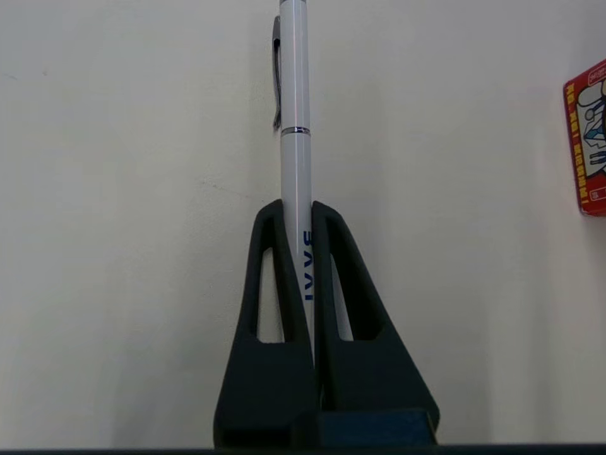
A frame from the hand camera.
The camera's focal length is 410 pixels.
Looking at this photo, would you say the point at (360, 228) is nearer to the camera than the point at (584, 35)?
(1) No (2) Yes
2
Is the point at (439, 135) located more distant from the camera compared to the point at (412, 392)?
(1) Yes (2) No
1
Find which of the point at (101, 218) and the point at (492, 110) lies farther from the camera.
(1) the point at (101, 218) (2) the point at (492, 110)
2
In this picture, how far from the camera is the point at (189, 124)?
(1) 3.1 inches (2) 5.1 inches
2
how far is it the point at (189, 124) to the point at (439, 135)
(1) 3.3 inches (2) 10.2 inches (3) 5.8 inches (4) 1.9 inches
1
